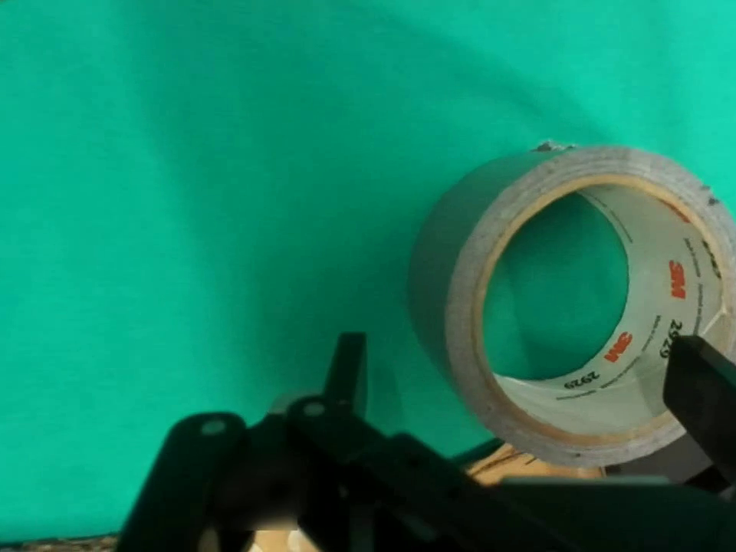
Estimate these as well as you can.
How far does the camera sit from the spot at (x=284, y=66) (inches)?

About 7.4 inches.

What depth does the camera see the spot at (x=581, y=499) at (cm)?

That's 8.9 centimeters.

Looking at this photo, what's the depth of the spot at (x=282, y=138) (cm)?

About 19.2 centimeters.

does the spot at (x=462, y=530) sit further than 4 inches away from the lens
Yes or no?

no

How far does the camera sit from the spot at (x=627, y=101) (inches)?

The camera is 7.9 inches from the spot at (x=627, y=101).

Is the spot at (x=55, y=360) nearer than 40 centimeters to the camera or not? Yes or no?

yes

